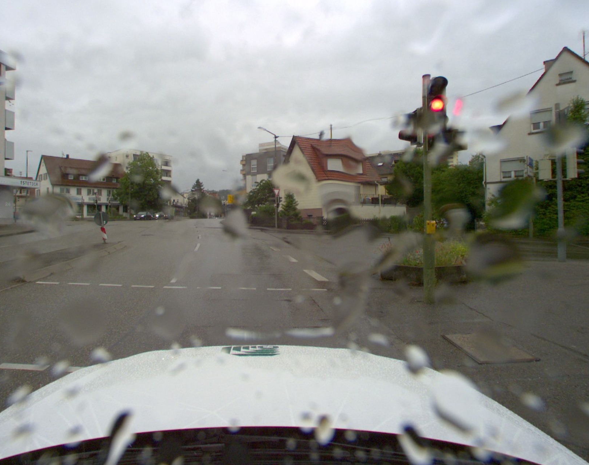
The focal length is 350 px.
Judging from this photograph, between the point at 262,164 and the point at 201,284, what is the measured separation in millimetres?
57244

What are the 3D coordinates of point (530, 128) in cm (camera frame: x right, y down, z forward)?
(1439, -650, 2409)

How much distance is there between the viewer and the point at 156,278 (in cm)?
787

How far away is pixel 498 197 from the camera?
74.7ft

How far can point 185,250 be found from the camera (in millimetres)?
13047

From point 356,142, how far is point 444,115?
36.0 meters

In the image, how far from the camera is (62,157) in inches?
2672

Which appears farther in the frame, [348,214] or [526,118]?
[348,214]

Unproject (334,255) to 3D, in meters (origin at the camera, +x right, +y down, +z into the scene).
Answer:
(1.28, 0.75, 12.63)

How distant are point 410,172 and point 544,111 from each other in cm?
1775

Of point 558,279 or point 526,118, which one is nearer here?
point 558,279

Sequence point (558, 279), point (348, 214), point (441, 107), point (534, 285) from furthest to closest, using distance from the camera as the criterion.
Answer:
point (348, 214) > point (558, 279) > point (534, 285) > point (441, 107)

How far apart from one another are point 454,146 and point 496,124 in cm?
2690

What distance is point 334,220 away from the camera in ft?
95.0

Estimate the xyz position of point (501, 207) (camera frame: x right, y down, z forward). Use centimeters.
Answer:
(1185, -154, 2263)

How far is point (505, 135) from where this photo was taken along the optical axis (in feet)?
81.4

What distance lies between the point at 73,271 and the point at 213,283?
398cm

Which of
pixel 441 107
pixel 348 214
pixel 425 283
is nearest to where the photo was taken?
pixel 441 107

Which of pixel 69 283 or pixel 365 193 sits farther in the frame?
pixel 365 193

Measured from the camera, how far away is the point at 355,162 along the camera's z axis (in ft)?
119

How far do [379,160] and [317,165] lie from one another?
2784 centimetres

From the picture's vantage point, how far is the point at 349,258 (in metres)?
11.9

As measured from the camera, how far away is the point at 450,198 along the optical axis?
30.4m
